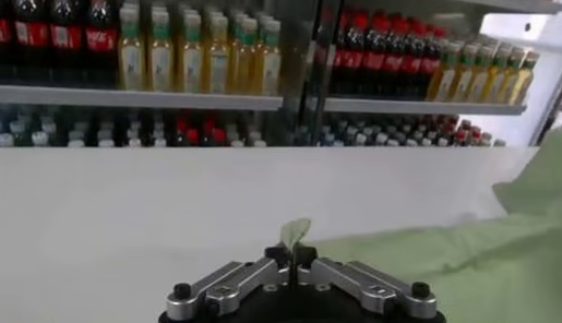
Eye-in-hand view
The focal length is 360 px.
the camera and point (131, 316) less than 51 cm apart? yes
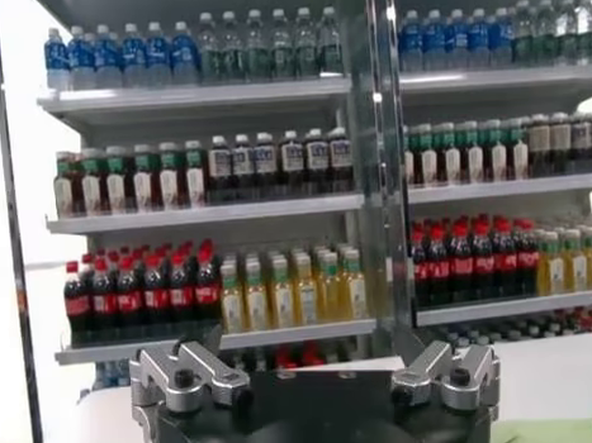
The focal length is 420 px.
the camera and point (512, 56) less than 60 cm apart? no
